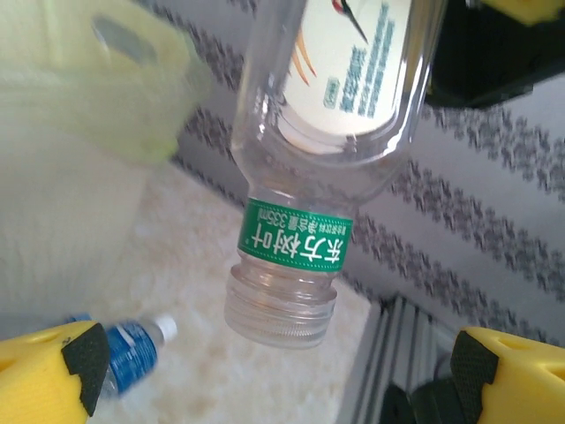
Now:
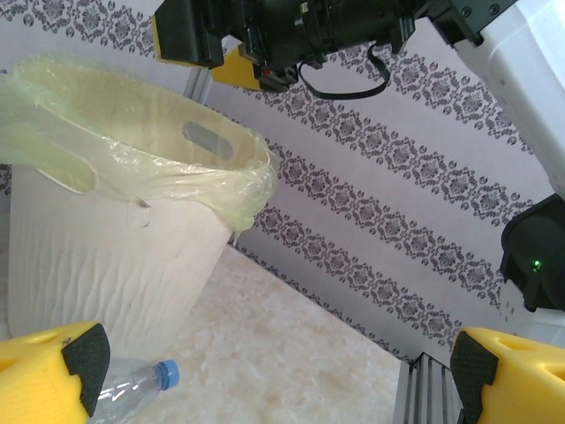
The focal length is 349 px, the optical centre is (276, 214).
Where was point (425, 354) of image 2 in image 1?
[399, 295]
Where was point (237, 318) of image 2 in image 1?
[187, 260]
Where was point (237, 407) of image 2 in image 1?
[173, 362]
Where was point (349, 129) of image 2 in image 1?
hidden
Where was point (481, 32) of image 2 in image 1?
moved
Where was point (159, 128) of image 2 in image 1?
[60, 25]
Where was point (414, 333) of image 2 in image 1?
[389, 273]
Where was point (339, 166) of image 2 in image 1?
hidden
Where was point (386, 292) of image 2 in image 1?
[362, 230]
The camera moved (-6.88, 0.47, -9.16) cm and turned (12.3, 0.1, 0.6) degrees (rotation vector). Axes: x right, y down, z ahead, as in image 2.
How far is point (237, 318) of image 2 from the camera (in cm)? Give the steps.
Match in image 1: (187, 260)
Lens distortion: small
With the camera's turn undone = (187, 260) rotated by (-12.3, -0.1, -0.6) degrees = (182, 341)
Disparity in x = 182 − 237 = -55 px
Pixels from centre = 182 − 276 = -94 px
Depth = (focal length × move right − pixels from centre × move ahead) / disparity = (349 × (-6.88) − (-94) × (-9.16)) / (-55) = (-2401.12 − 861.04) / (-55) = -3262.16 / (-55) = 59.3 cm
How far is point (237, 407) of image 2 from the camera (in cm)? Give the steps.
Match in image 1: (173, 362)
Lens distortion: small
With the camera's turn undone = (173, 362) rotated by (-12.3, -0.1, -0.6) degrees = (161, 462)
Disparity in x = 161 − 237 = -76 px
Pixels from centre = 161 − 276 = -115 px
Depth = (focal length × move right − pixels from centre × move ahead) / disparity = (349 × (-6.88) − (-115) × (-9.16)) / (-76) = (-2401.12 − 1053.4) / (-76) = -3454.52 / (-76) = 45.5 cm
